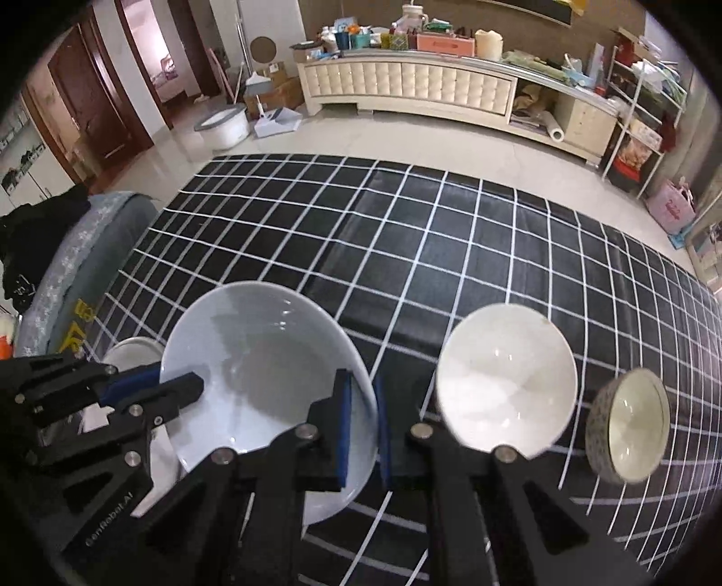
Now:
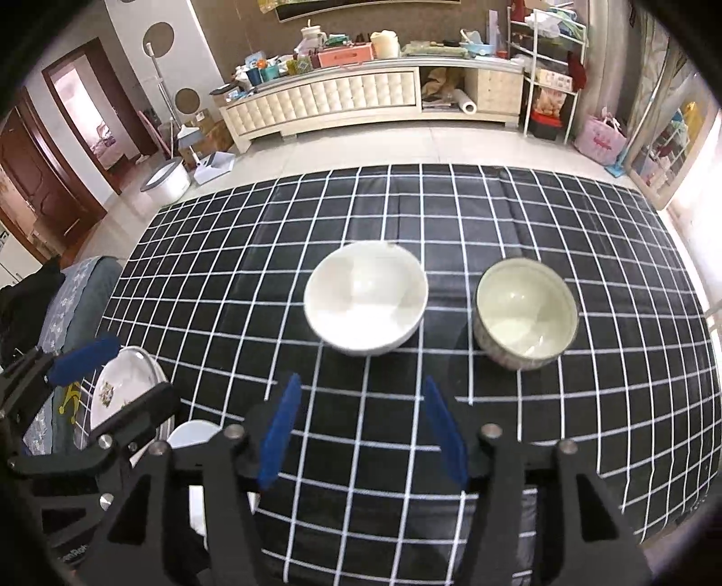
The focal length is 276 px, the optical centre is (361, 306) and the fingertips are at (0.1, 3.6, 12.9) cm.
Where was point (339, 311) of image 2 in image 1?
[459, 380]
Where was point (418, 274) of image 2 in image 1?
[567, 367]
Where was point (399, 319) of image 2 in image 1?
[518, 403]
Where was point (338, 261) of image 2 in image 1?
[483, 321]
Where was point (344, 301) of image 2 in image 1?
[467, 366]
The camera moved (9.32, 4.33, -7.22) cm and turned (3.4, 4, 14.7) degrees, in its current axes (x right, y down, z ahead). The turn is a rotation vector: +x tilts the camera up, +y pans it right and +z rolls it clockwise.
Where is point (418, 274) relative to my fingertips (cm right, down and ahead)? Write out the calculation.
In image 1: (567, 367)
Lens distortion: too large to triangulate
Estimated depth ≈ 23.1 cm
Right of the camera = (x - centre x) · depth / focal length = (418 - 361) · 23.1 / 276 = 4.8 cm
Down from the camera = (y - centre y) · depth / focal length = (274 - 306) · 23.1 / 276 = -2.7 cm
From the fingertips = (right, down, depth) - fingertips = (4.8, -2.7, 23.1) - (0.1, 3.6, 12.9) = (4.7, -6.3, 10.2) cm
Between the fingers? no
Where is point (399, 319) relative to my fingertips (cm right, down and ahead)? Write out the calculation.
In image 1: (518, 403)
Lens distortion: too large to triangulate
Estimated depth ≈ 26.0 cm
Right of the camera = (x - centre x) · depth / focal length = (399 - 361) · 26.0 / 276 = 3.6 cm
Down from the camera = (y - centre y) · depth / focal length = (319 - 306) · 26.0 / 276 = 1.2 cm
From the fingertips = (right, down, depth) - fingertips = (3.6, 1.2, 26.0) - (0.1, 3.6, 12.9) = (3.5, -2.4, 13.1) cm
Between the fingers? no
